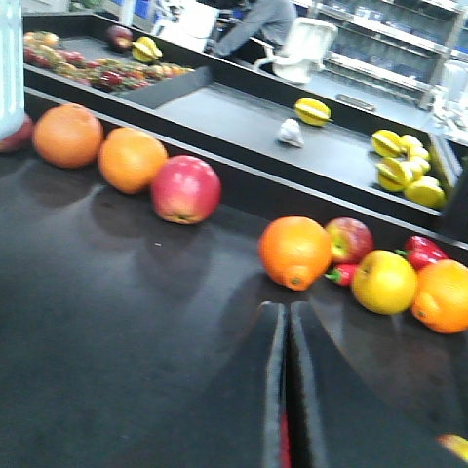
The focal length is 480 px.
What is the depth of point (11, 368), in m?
0.407
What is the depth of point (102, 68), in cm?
120.4
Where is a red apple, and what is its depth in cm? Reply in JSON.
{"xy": [185, 189], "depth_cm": 66.0}
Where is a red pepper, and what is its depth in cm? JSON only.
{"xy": [343, 272], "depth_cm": 67.8}
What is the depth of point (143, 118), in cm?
89.1
